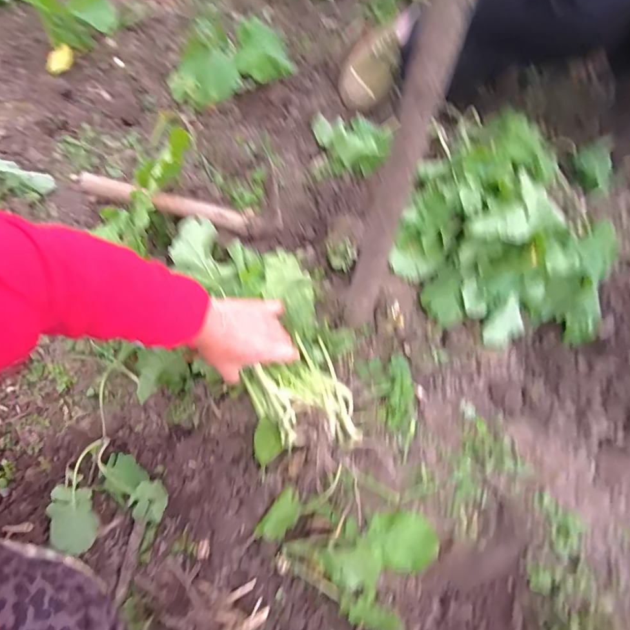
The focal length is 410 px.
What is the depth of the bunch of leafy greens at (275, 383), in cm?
54.6
